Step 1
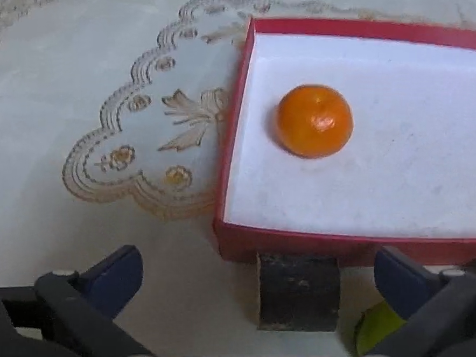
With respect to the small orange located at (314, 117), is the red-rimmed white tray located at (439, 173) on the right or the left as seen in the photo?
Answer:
Right
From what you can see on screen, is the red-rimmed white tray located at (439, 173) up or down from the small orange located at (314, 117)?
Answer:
Down
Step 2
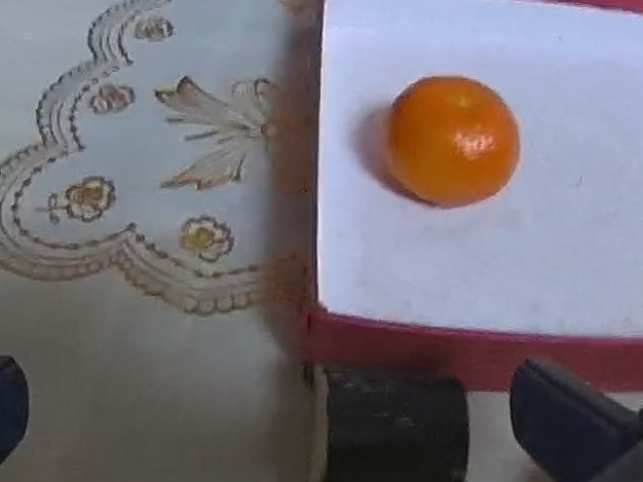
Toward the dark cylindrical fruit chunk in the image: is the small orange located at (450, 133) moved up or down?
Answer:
Down
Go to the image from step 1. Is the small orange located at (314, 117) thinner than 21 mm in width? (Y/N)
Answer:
N
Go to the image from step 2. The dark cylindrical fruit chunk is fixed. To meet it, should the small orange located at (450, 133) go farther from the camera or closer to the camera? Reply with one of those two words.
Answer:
Closer
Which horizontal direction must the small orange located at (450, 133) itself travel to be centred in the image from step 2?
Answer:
Left
